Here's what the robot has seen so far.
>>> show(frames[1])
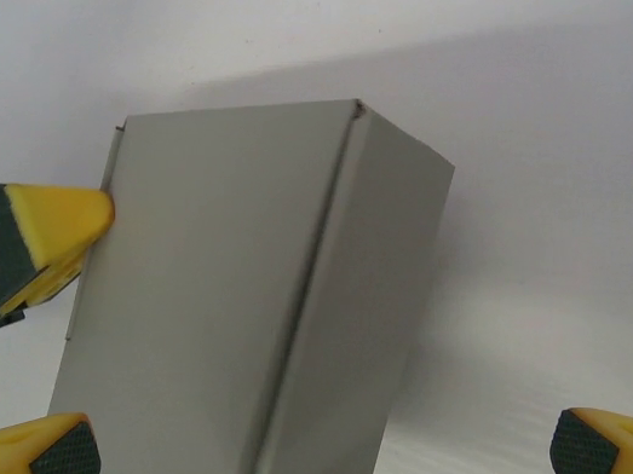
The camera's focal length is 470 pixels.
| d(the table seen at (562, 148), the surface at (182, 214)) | 4.8 inches |
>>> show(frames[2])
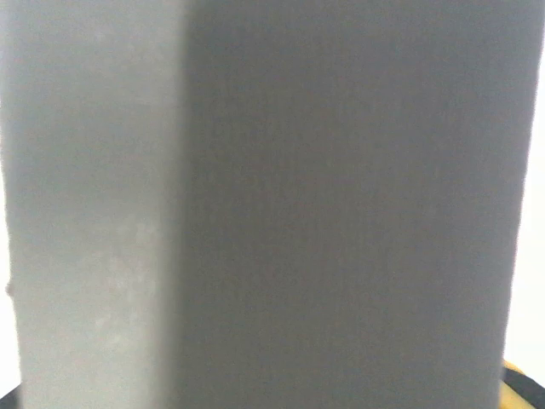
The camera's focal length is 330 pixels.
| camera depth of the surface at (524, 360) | 7.8 inches |
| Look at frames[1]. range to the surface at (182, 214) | 5.9 inches |
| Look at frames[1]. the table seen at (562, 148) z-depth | 5.8 inches |
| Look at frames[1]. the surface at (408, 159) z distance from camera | 4.7 inches |
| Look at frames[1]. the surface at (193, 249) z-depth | 5.6 inches |
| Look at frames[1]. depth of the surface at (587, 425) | 3.2 inches |
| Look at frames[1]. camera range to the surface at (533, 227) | 5.8 inches |
